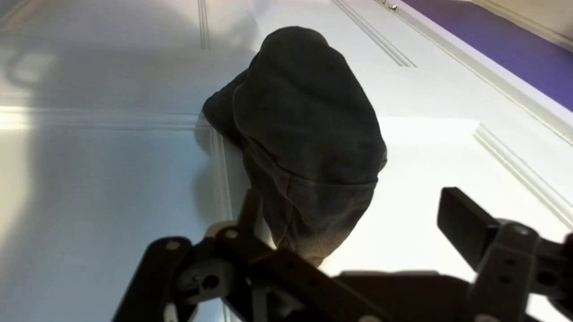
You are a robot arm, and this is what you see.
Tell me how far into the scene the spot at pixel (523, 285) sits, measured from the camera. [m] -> 0.083 metres
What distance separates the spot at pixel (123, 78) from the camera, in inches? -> 16.2 inches
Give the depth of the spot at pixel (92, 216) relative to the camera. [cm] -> 27.2 centimetres
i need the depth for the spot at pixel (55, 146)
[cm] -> 32.1 centimetres
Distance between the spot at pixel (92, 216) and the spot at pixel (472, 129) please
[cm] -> 50.3 centimetres
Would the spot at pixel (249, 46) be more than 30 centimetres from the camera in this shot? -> yep
